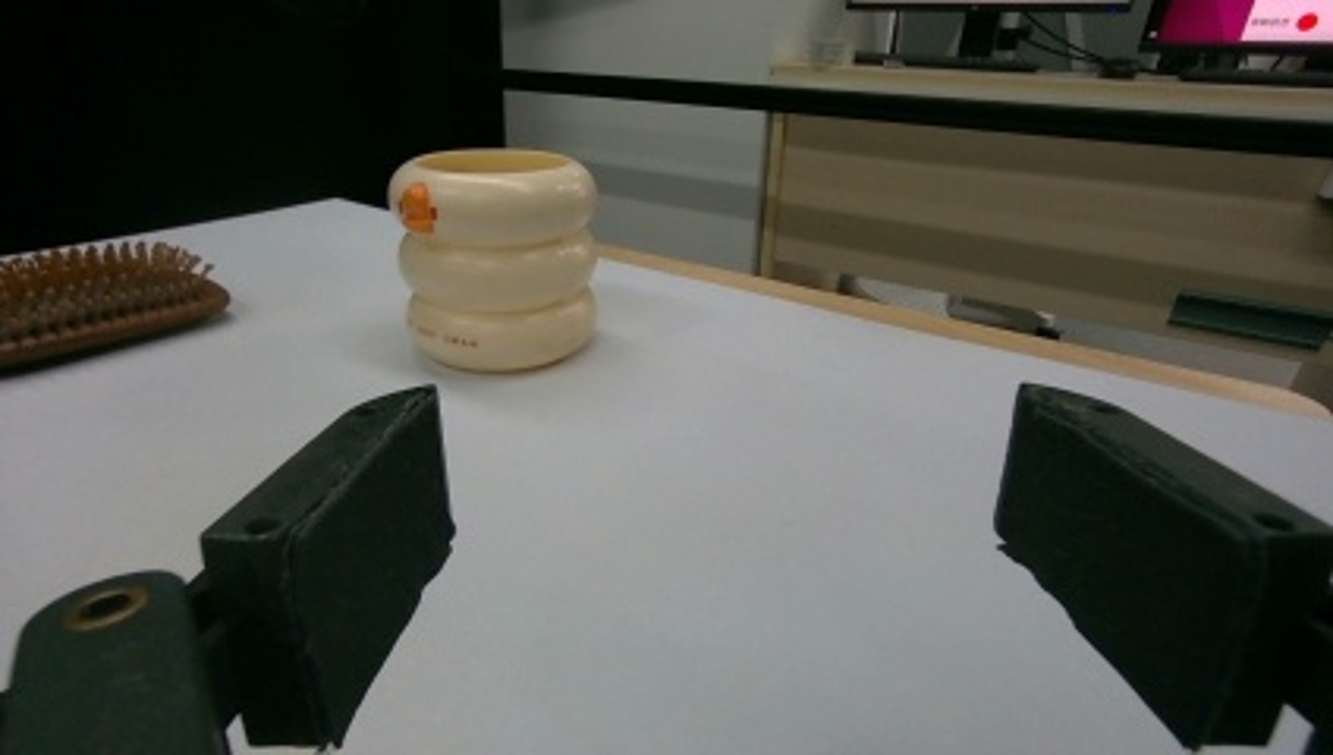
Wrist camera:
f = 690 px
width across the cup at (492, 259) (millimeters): 96
